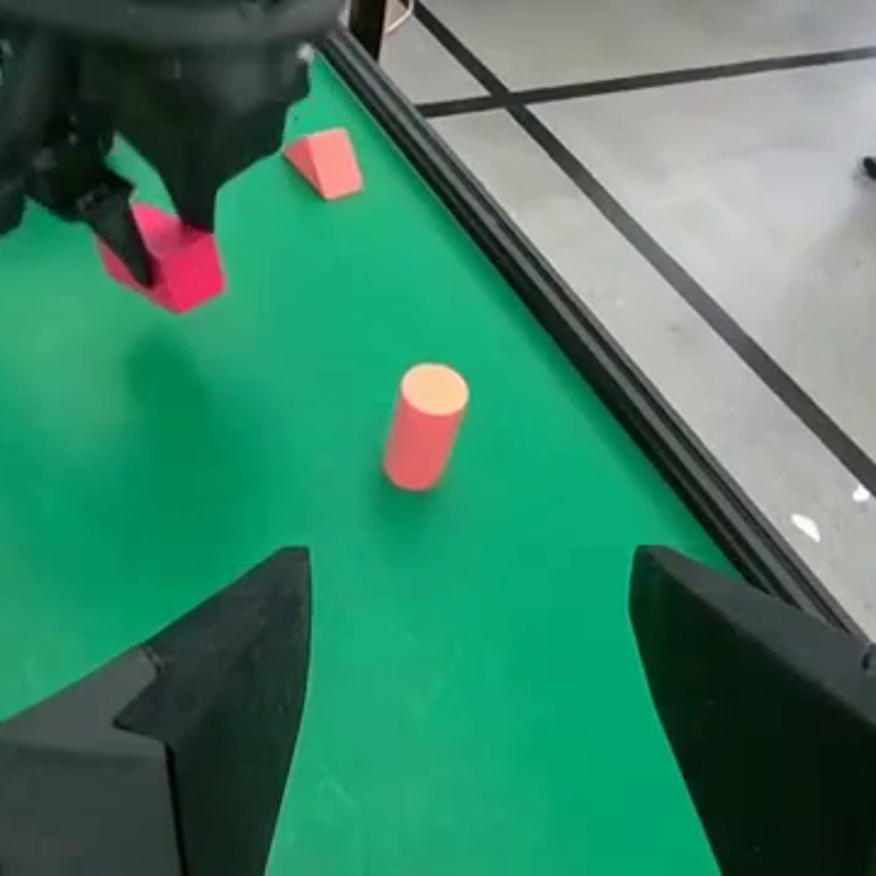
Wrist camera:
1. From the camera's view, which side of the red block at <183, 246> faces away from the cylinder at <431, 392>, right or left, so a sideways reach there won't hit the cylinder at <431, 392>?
Left.
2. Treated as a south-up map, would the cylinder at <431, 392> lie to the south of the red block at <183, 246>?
No.
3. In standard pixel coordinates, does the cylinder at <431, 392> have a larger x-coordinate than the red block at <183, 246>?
Yes.
